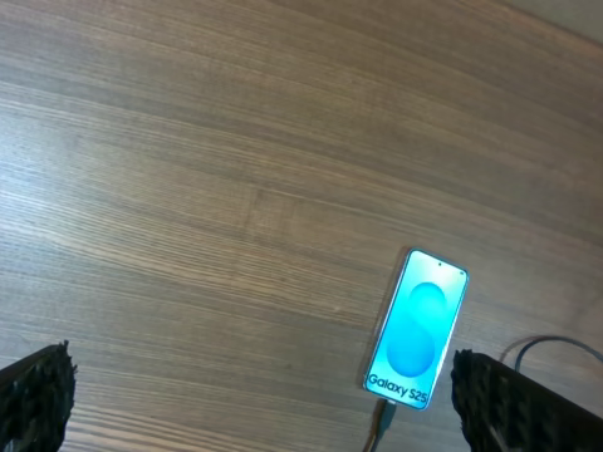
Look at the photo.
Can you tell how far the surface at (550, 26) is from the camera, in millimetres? About 496 mm from the camera.
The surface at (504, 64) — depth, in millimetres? Roughly 473 mm.
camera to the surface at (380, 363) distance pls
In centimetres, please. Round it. Maybe 40 cm.
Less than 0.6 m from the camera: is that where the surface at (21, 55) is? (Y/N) Y
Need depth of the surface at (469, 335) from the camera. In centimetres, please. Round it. Depth: 43 cm.
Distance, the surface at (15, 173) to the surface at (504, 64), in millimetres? About 513 mm.
